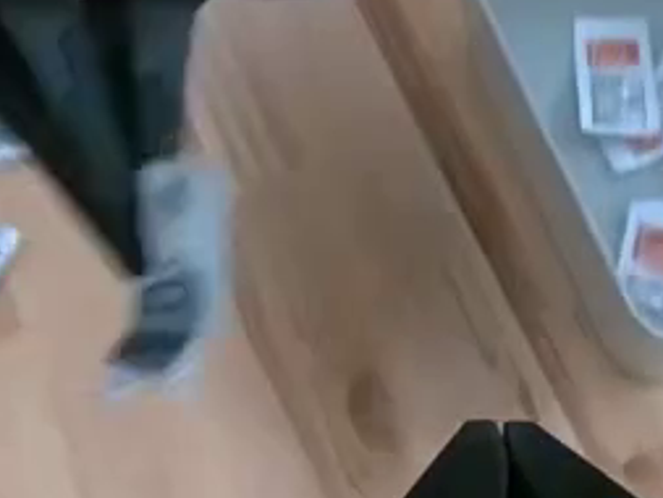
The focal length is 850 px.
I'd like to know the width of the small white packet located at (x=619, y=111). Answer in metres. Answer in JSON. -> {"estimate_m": 0.033}
